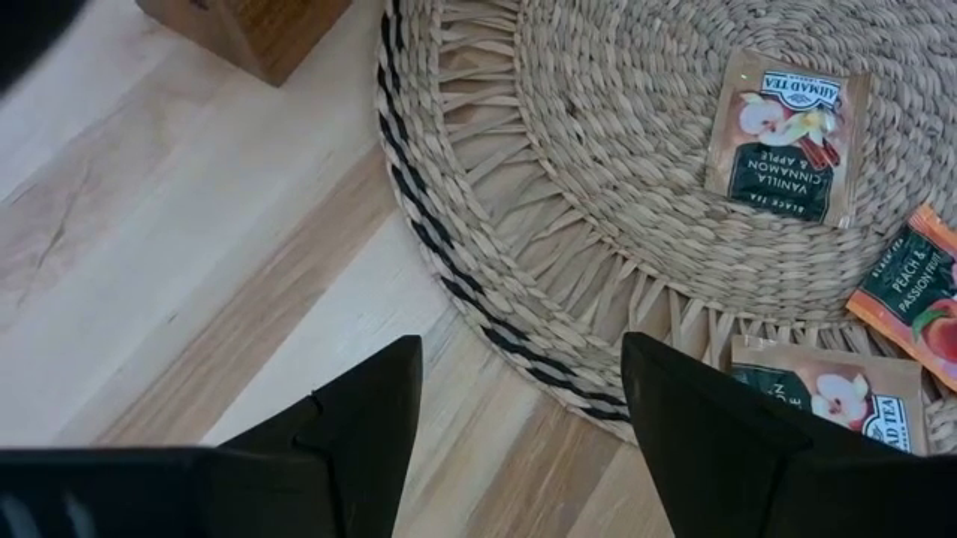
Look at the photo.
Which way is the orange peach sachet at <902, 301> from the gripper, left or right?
right
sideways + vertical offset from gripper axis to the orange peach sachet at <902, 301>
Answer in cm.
Right: 16.6 centimetres, then down: 2.4 centimetres.
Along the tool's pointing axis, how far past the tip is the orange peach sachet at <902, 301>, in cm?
Roughly 8.9 centimetres.
